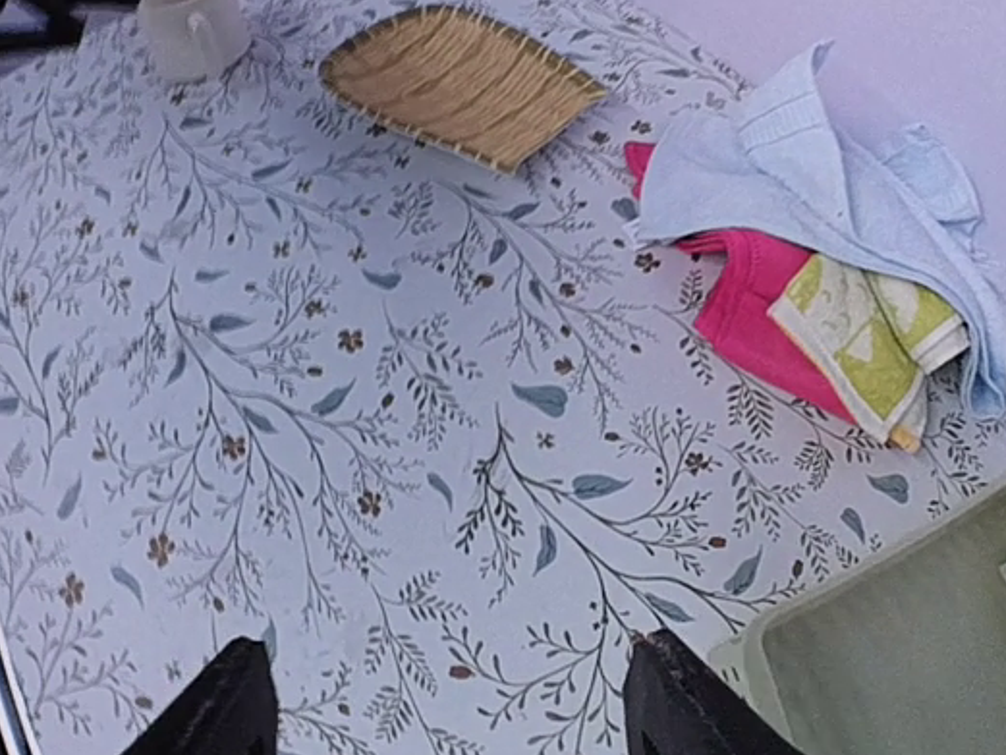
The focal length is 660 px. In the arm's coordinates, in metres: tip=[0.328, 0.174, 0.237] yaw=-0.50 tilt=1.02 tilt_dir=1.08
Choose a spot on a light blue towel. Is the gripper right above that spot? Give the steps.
Light blue towel: pixel (769, 167)
Spot straight below the gripper: (461, 699)
Gap right in the image ≈ 0.208 m
Gap up in the image ≈ 0.288 m
Image right, in the arm's axes = (cos(yaw), sin(yaw)) = (cos(-0.50), sin(-0.50)) = (0.878, -0.479)
Image up, in the arm's axes = (-sin(yaw), cos(yaw)) = (0.479, 0.878)
Move = gap right · image right + gap up · image up = 0.208 · (0.878, -0.479) + 0.288 · (0.479, 0.878) = (0.321, 0.153) m
New position = tip + move = (0.328, 0.174) + (0.321, 0.153) = (0.649, 0.327) m
Distance to move = √(0.321² + 0.153²) = 0.356 m
Lined up (within 0.02 m)? 0.356 ≥ 0.02, so no
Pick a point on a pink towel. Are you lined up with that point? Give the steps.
Pink towel: pixel (734, 321)
Spot straight below the gripper: (461, 699)
Gap right in the image ≈ 0.173 m
Gap up in the image ≈ 0.201 m
Image right, in the arm's axes = (cos(yaw), sin(yaw)) = (cos(-0.50), sin(-0.50)) = (0.878, -0.479)
Image up, in the arm's axes = (-sin(yaw), cos(yaw)) = (0.479, 0.878)
Move = gap right · image right + gap up · image up = 0.173 · (0.878, -0.479) + 0.201 · (0.479, 0.878) = (0.248, 0.094) m
New position = tip + move = (0.328, 0.174) + (0.248, 0.094) = (0.576, 0.268) m
Distance to move = √(0.248² + 0.094²) = 0.265 m
Lined up (within 0.02 m)? 0.265 ≥ 0.02, so no
